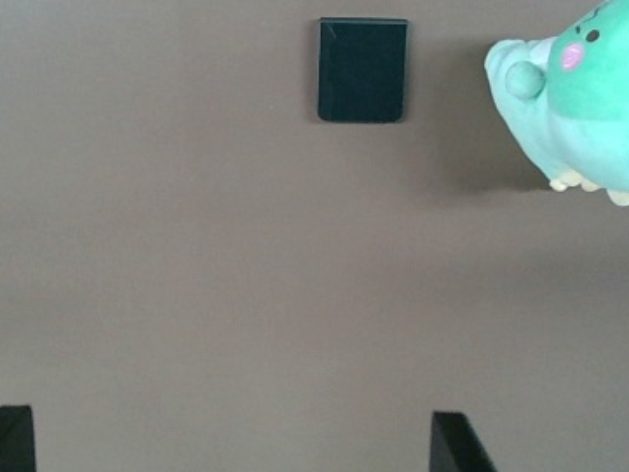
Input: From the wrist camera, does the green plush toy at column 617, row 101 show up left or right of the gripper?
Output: Right.
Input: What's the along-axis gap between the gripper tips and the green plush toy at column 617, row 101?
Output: 9.4 inches.
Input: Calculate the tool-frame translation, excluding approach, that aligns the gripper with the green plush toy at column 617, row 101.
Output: Right: 8.2 inches / up: 3.1 inches.
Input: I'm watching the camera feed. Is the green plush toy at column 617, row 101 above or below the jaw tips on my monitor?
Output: Above.
